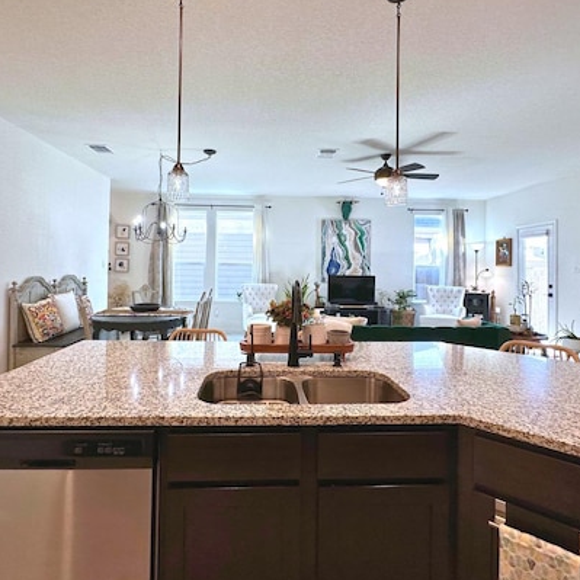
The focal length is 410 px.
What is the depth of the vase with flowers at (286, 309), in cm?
201.8
